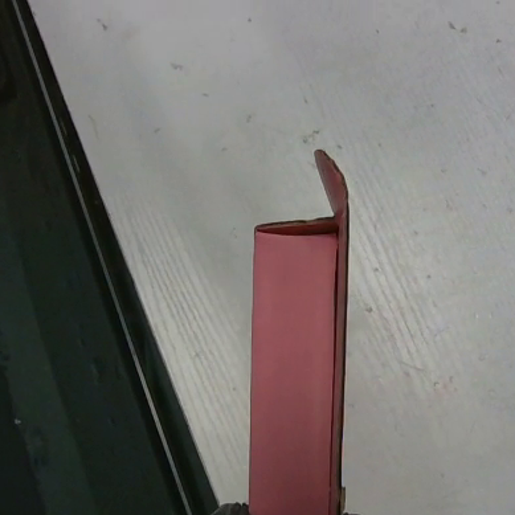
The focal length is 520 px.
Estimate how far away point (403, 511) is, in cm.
24.3
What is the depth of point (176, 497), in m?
0.250
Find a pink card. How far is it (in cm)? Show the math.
Location: (301, 254)
Endpoints: (251, 392), (341, 394)
Size in the image = sqrt((341 - 251)^2 + (394 - 392)^2) = 90 px
Physical size: about 2.2 cm
Distance = focal length * physical size / size in the image = 520 * 2.2 / 90 = 12.7 cm
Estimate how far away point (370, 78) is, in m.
0.266
